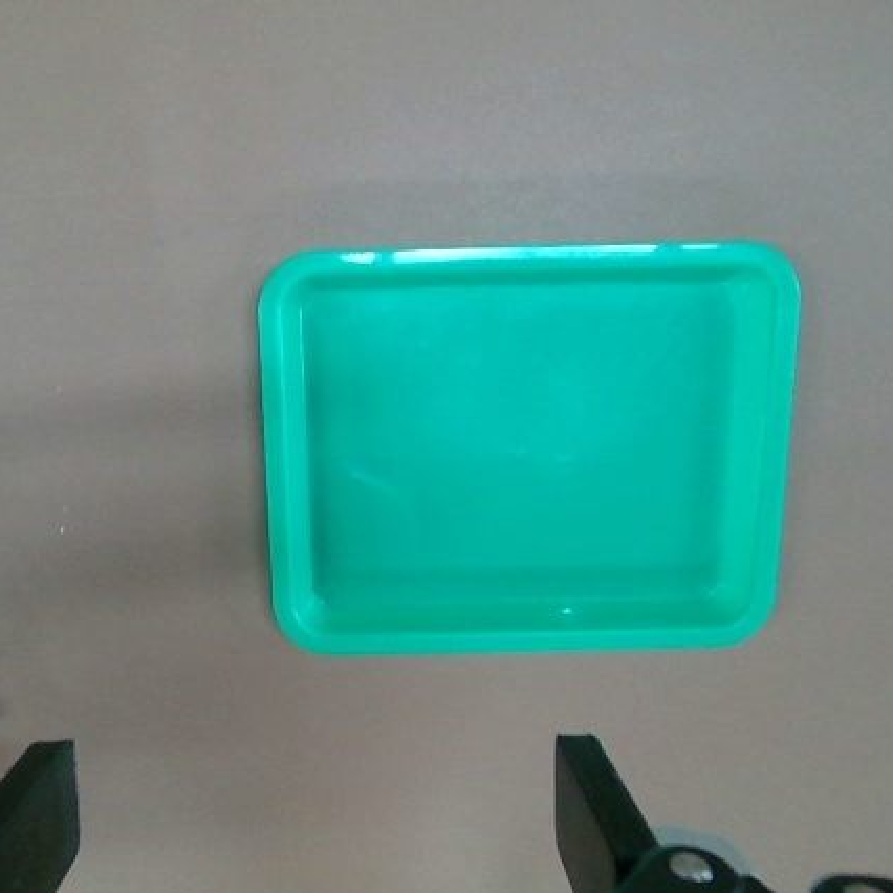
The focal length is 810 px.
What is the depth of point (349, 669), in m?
0.573
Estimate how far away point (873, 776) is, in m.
0.583
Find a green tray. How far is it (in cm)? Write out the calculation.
Position in the image: (529, 441)
Opposite edges: (267, 454), (787, 443)
Size in the image = √((787 − 267)² + (454 − 443)²) = 520 px
Real size ≈ 33.0 cm
Distance from the camera = focal length × real size / size in the image = 810 × 33.0 / 520 = 51.4 cm
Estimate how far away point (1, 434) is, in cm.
54.3
